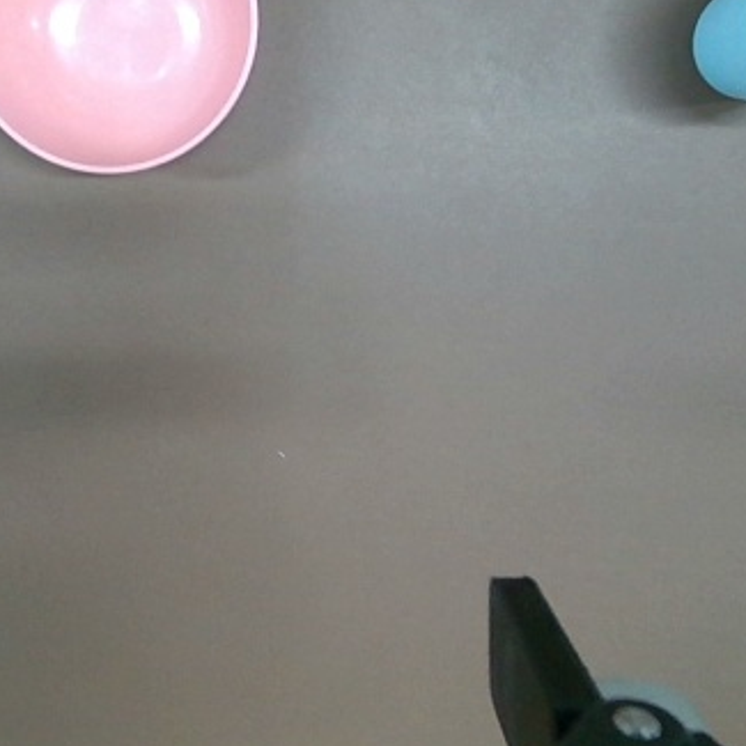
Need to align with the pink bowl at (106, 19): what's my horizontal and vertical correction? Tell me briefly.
Roughly 7.5 centimeters left and 14.8 centimeters up.

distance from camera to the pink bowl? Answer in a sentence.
Its depth is about 43.1 centimeters.

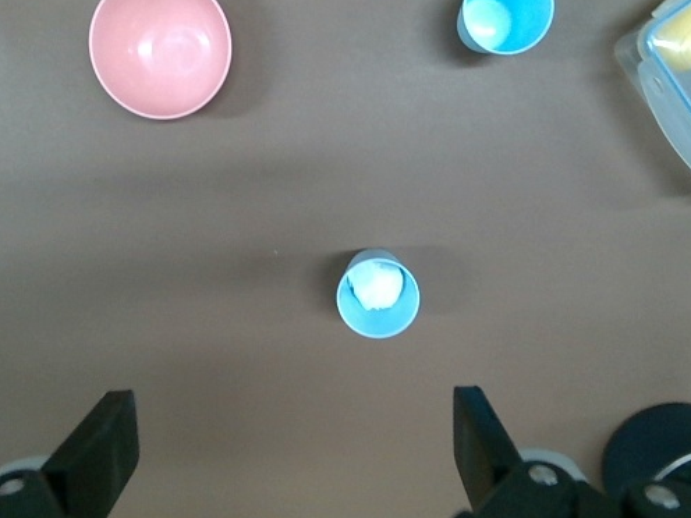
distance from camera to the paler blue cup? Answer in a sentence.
Its depth is about 55.6 centimeters.

